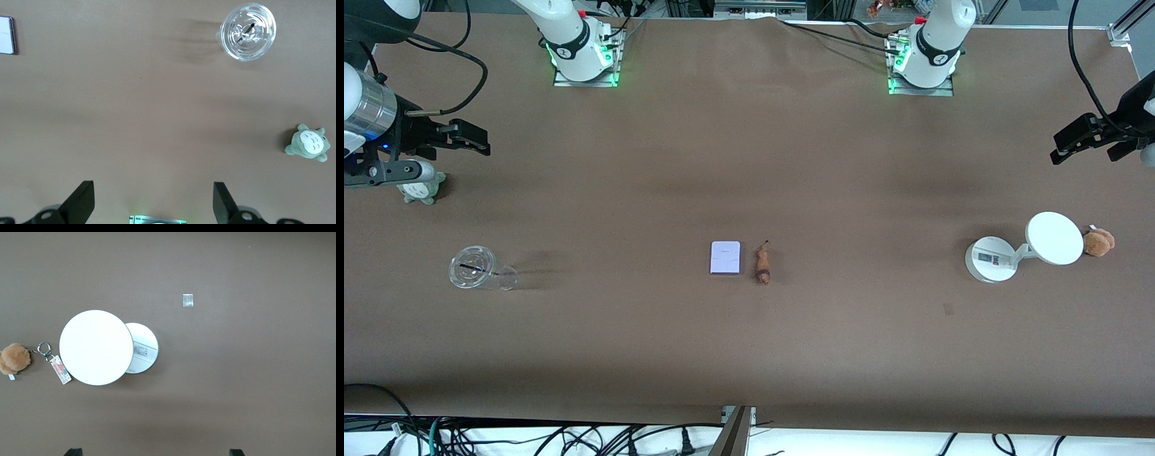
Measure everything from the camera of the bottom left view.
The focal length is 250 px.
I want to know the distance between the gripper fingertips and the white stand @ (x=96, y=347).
My estimate: 25.7 centimeters.
